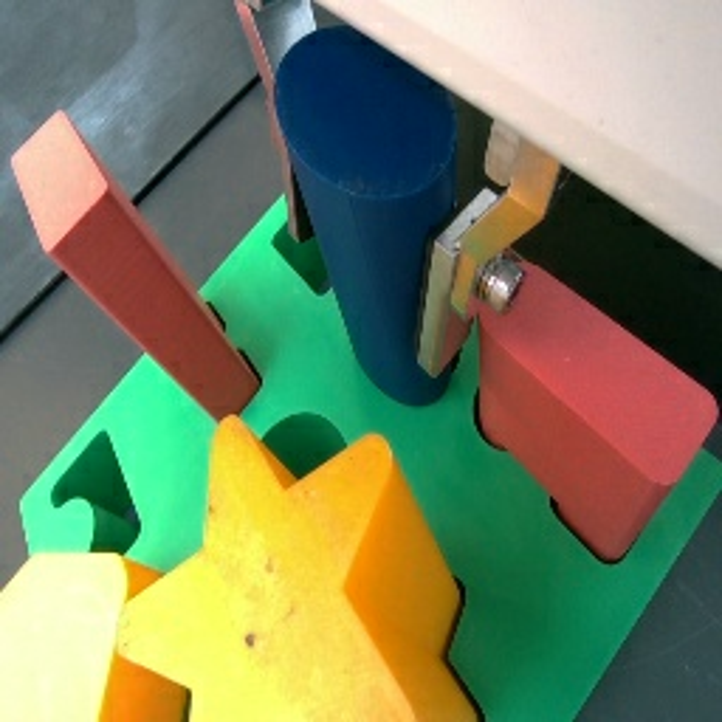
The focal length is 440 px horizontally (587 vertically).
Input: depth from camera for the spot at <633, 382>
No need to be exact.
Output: The depth is 11 cm.
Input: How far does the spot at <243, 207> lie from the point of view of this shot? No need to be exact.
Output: About 35 cm.
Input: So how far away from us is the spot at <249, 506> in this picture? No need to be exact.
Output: Roughly 8 cm.
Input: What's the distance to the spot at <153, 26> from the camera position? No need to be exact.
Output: Estimated at 40 cm.
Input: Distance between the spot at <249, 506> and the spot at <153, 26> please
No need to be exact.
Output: Roughly 44 cm.
